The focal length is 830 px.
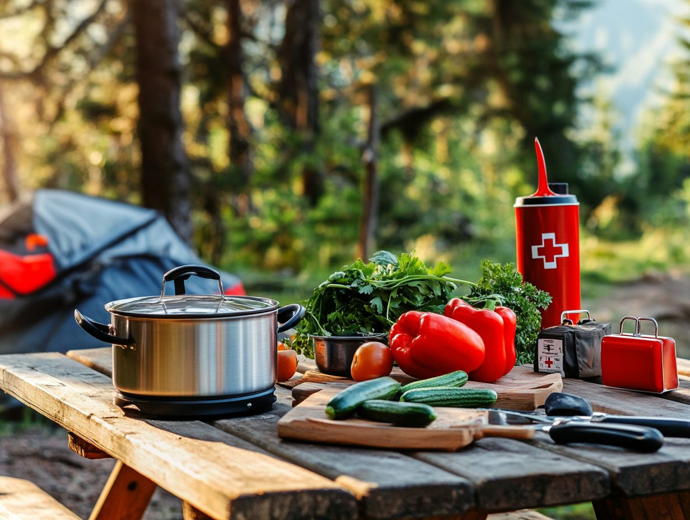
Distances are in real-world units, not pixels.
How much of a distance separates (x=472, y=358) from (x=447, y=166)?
51.2 ft

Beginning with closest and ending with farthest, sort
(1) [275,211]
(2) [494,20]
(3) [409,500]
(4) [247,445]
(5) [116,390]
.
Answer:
(3) [409,500], (4) [247,445], (5) [116,390], (1) [275,211], (2) [494,20]

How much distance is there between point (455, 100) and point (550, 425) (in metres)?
12.5

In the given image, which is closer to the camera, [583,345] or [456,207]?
[583,345]

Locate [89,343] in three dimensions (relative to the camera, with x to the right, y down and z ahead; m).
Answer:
(-1.65, 0.54, 5.35)

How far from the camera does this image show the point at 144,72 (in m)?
7.98

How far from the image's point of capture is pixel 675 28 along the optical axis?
17.4m

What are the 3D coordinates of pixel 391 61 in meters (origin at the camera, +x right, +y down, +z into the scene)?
(0.67, -2.86, 11.95)

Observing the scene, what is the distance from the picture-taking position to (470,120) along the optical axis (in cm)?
1555

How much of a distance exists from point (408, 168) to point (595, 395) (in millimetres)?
12097

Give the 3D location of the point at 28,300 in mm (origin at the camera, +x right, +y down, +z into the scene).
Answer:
(-2103, 266, 5508)

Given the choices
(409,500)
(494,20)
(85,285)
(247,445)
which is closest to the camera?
(409,500)

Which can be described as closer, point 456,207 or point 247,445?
point 247,445

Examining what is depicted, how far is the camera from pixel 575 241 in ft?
8.32

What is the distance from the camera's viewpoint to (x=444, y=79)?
15320 mm

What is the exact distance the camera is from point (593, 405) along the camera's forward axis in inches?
78.2

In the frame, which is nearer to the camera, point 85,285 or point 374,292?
point 374,292

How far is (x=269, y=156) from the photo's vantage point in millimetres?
12258

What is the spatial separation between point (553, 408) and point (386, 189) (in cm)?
1153

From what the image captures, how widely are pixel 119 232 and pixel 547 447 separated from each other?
4748mm

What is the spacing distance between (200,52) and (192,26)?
72.0 inches

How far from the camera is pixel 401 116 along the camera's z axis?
13961 mm

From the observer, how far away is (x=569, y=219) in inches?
98.9
